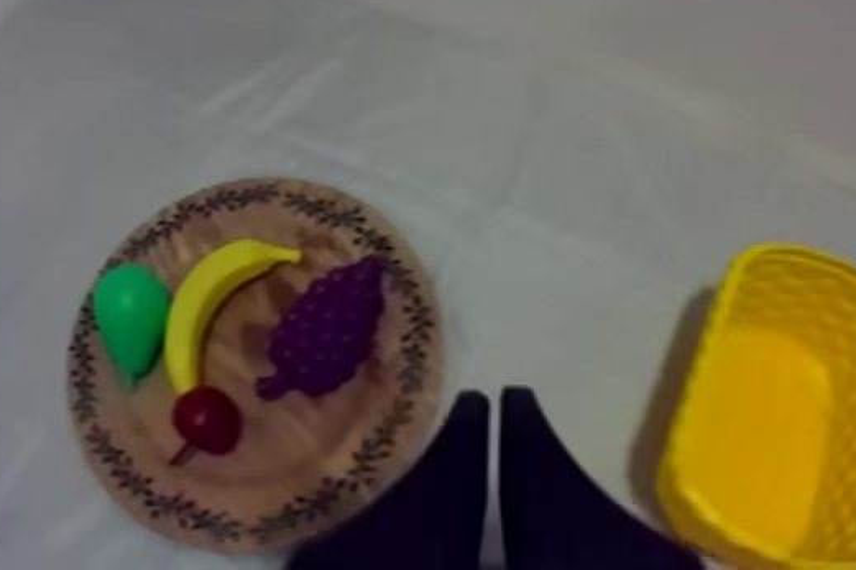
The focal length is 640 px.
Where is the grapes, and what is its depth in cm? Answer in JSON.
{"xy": [329, 330], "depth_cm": 41.0}
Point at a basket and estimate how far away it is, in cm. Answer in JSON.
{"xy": [794, 406], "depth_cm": 46.8}
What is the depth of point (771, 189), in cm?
57.5
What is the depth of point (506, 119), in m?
0.579
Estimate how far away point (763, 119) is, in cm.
58.3
